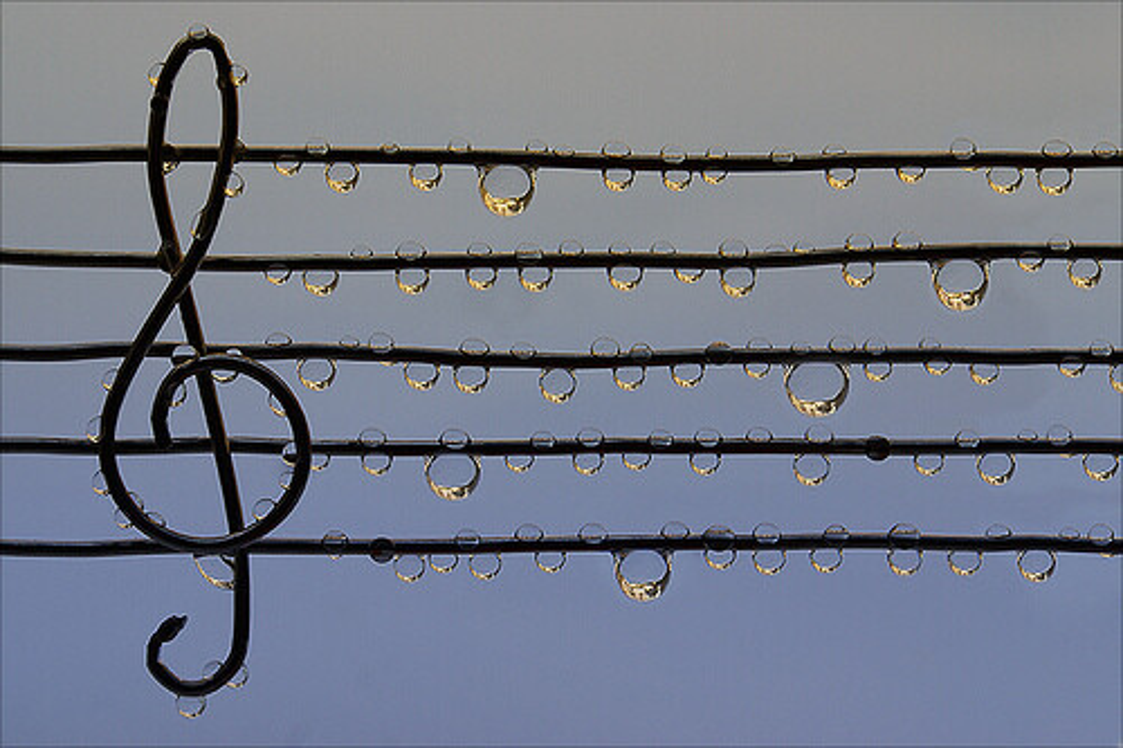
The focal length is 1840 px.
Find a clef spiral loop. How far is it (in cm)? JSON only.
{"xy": [198, 374], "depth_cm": 12.7}
